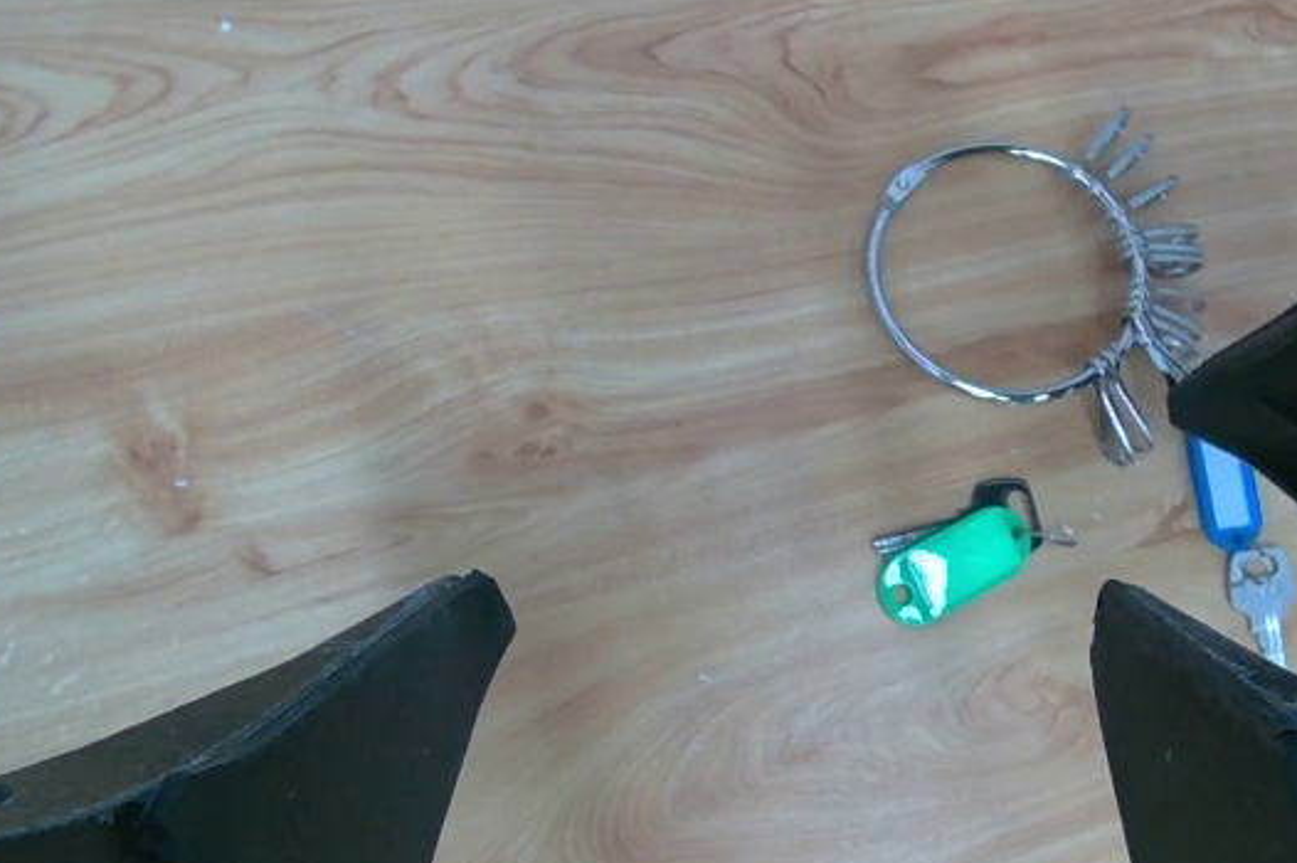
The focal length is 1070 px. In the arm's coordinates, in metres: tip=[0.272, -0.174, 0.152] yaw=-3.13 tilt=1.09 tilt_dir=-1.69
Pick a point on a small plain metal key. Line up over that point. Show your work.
Small plain metal key: at (1263, 583)
Going straight down, the gripper lands at: (650, 633)
Offset right in the image ≈ 0.194 m
Offset up in the image ≈ 0.021 m
Image right, in the arm's axes = (cos(yaw), sin(yaw)) = (cos(-3.13), sin(-3.13)) = (-1.000, -0.012)
Image up, in the arm's axes = (-sin(yaw), cos(yaw)) = (0.012, -1.000)
Move = offset right * image right + offset up * image up = 0.194 * (-1.000, -0.012) + 0.021 * (0.012, -1.000) = (-0.194, -0.023) m
Goal = tip + move = (0.272, -0.174) + (-0.194, -0.023) = (0.078, -0.197) m
Length of the move = sqrt((-0.194)^2 + (-0.023)^2) = 0.195 m
Lined up already (within 0.02 m)? 0.195 >= 0.02, so no
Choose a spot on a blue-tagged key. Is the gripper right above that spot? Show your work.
Blue-tagged key: at (1229, 491)
Going straight down, the gripper lands at: (650, 633)
Offset right in the image ≈ 0.181 m
Offset up in the image ≈ 0.049 m
Image right, in the arm's axes = (cos(yaw), sin(yaw)) = (cos(-3.13), sin(-3.13)) = (-1.000, -0.012)
Image up, in the arm's axes = (-sin(yaw), cos(yaw)) = (0.012, -1.000)
Move = offset right * image right + offset up * image up = 0.181 * (-1.000, -0.012) + 0.049 * (0.012, -1.000) = (-0.180, -0.051) m
Goal = tip + move = (0.272, -0.174) + (-0.180, -0.051) = (0.092, -0.225) m
Length of the move = sqrt((-0.180)^2 + (-0.051)^2) = 0.187 m
Lined up (within 0.02 m)? 0.187 >= 0.02, so no
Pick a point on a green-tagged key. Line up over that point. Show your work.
Green-tagged key: at (960, 558)
Going straight down, the gripper lands at: (650, 633)
Offset right in the image ≈ 0.086 m
Offset up in the image ≈ 0.024 m
Image right, in the arm's axes = (cos(yaw), sin(yaw)) = (cos(-3.13), sin(-3.13)) = (-1.000, -0.012)
Image up, in the arm's axes = (-sin(yaw), cos(yaw)) = (0.012, -1.000)
Move = offset right * image right + offset up * image up = 0.086 * (-1.000, -0.012) + 0.024 * (0.012, -1.000) = (-0.086, -0.025) m
Goal = tip + move = (0.272, -0.174) + (-0.086, -0.025) = (0.186, -0.199) m
Length of the move = sqrt((-0.086)^2 + (-0.025)^2) = 0.090 m
Lined up already (within 0.02 m)? 0.090 >= 0.02, so no
